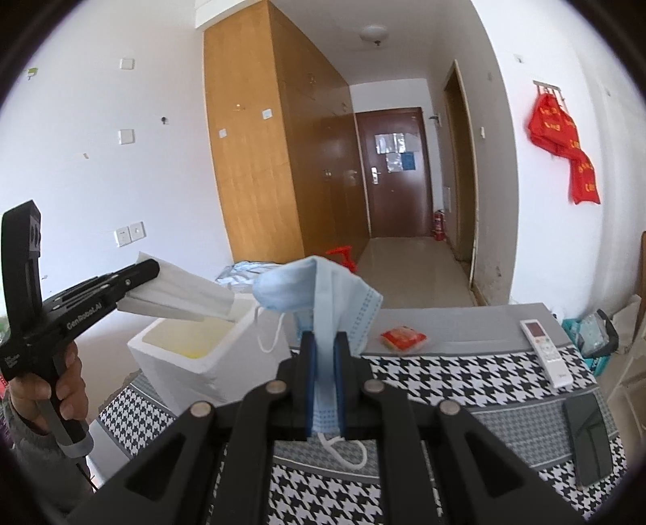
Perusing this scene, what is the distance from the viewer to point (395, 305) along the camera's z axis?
6.482ft

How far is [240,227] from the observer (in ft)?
5.345

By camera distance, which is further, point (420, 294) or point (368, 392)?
point (420, 294)

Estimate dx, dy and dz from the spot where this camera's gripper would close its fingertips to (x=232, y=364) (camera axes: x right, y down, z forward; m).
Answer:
(-0.102, 0.062, 0.121)

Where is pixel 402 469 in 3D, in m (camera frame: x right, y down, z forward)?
(0.019, 0.047, 0.044)

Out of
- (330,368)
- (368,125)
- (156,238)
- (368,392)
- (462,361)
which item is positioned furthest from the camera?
(368,125)

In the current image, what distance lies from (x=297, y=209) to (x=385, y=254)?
1.977 metres

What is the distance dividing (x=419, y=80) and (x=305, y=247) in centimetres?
334.1

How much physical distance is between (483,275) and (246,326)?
6.331ft

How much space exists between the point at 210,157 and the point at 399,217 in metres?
2.954

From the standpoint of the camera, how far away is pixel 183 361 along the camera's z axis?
22.6 centimetres

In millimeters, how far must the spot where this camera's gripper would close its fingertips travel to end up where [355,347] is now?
28

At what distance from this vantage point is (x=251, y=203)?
60.27 inches

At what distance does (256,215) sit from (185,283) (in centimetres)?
142.8

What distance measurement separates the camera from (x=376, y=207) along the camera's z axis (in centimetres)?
370.7

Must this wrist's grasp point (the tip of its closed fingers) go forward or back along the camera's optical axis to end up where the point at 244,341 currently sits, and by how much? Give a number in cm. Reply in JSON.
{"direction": "forward", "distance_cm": 14.5}

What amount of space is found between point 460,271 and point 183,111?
9.303 feet

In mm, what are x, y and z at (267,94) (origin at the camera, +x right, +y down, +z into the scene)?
(-342, -1104, 1190)

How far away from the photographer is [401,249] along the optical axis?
3.220 meters

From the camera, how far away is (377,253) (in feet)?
10.578

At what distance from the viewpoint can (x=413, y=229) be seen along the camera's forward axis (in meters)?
3.650

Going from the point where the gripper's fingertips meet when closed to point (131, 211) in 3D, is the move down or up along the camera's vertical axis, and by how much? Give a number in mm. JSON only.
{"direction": "up", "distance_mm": 361}

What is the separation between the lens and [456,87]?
161.3 cm

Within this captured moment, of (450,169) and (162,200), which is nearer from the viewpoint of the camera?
(162,200)

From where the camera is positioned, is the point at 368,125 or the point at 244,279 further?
the point at 368,125

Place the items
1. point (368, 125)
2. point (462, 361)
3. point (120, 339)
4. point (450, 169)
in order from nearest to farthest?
point (462, 361)
point (120, 339)
point (450, 169)
point (368, 125)

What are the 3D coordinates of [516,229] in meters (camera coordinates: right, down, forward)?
(1.024, -0.241, 1.003)
